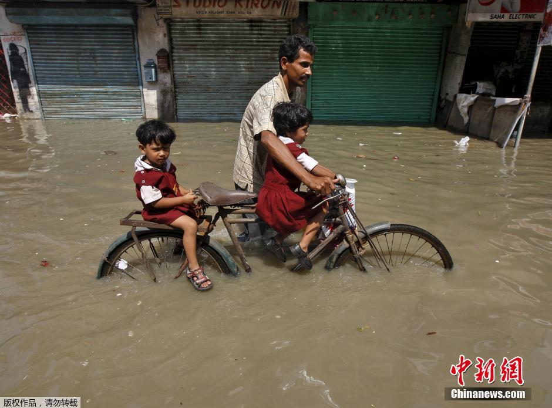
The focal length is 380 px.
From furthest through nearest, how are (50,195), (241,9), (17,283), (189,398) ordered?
(241,9)
(50,195)
(17,283)
(189,398)

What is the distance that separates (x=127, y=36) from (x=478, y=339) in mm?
10843

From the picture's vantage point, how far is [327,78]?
34.0ft

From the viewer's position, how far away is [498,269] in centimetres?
320

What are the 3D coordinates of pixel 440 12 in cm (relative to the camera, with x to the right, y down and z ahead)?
(416, -486, 956)

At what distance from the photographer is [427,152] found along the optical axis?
7.18 metres

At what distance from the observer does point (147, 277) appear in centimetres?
309

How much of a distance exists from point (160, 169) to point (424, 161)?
509 centimetres

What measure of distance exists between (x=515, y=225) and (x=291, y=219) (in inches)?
106

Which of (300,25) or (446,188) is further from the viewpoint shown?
(300,25)

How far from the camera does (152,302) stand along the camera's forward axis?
2826 mm

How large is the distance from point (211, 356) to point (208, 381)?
7.8 inches

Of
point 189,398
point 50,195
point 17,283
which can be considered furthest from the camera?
point 50,195

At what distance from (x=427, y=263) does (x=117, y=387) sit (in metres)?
2.50

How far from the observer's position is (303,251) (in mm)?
2936

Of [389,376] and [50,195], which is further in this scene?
[50,195]

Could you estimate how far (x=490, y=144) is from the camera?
7715 mm

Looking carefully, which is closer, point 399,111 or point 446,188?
point 446,188

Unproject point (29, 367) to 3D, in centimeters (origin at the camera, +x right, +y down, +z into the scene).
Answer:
(-145, 96, 221)

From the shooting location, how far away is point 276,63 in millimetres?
10430

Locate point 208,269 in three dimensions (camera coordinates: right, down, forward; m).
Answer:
(-0.56, 0.55, 3.16)

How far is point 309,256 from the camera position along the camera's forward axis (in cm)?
297

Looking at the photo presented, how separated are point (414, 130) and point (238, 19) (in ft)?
17.6
